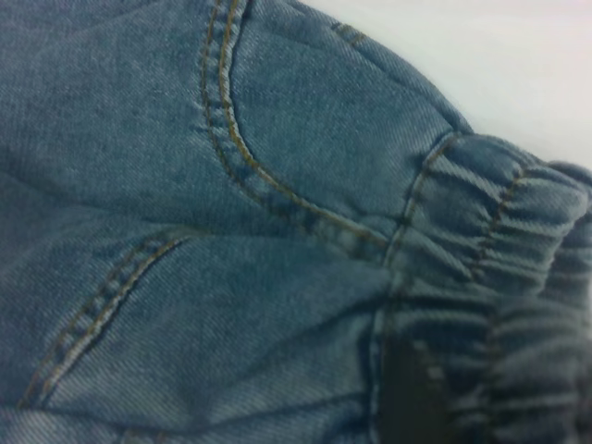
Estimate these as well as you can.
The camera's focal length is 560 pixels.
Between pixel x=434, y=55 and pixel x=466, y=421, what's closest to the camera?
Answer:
pixel x=466, y=421
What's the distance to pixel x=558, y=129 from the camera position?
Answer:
17.9 centimeters
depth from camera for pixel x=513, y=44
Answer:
18.7 centimeters
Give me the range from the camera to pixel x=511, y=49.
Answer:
18.6 centimeters
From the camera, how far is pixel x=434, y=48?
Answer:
19.0 centimeters
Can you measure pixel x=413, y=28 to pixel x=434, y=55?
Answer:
1.2 centimeters
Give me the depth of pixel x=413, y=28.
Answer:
19.2 centimeters
